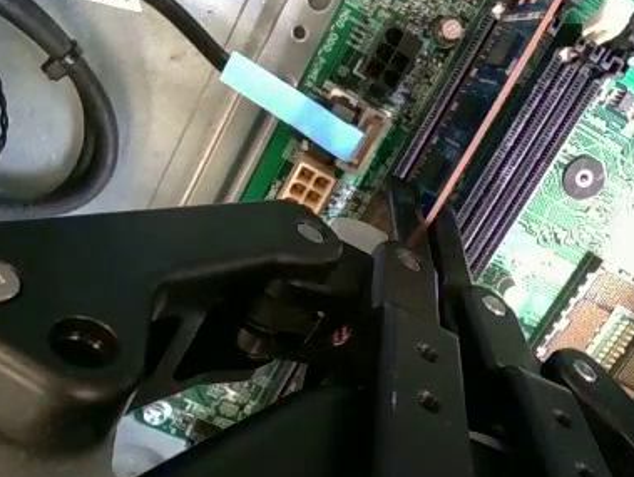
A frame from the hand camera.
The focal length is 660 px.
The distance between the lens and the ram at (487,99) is 16.0 cm.
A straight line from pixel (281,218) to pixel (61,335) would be 4.7 cm long.
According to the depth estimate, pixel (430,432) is 7.6 cm from the camera.
